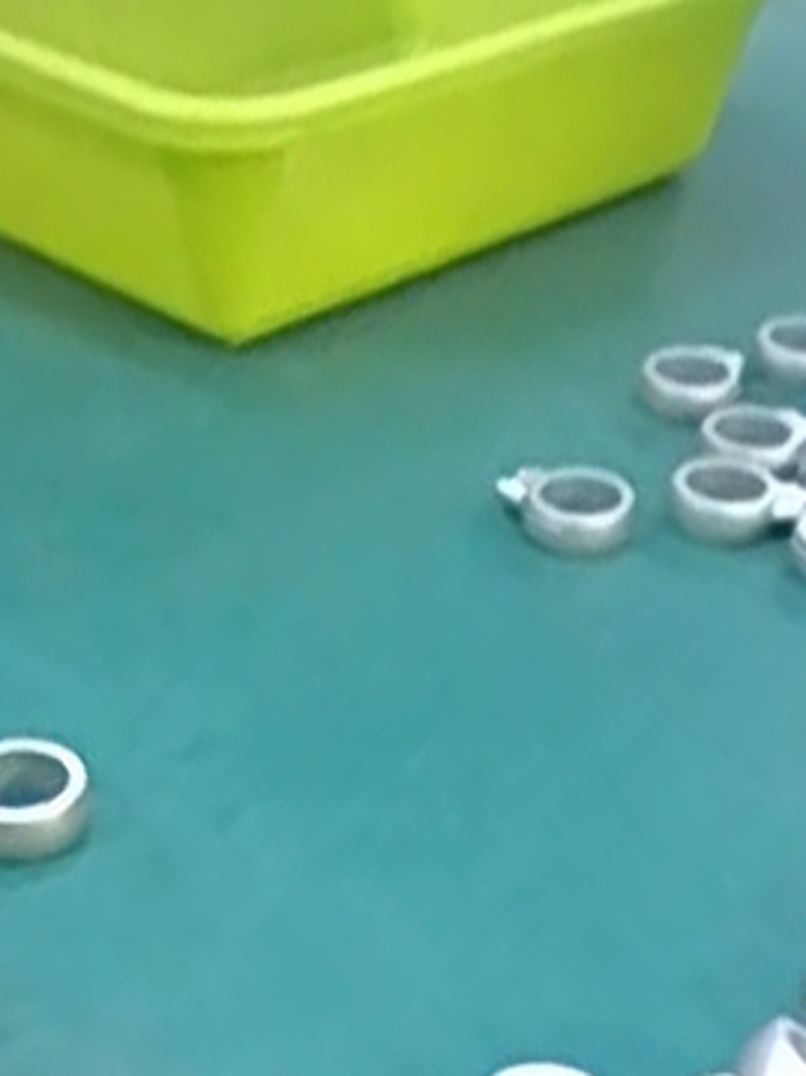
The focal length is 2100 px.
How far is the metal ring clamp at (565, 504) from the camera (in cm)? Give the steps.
Edges: (495, 494), (636, 494)
Real size ≈ 3.4 cm
Size in the image = 636 - 495 = 141 px
Distance from the camera = focal length · real size / size in the image = 2100 · 3.4 / 141 = 50.6 cm
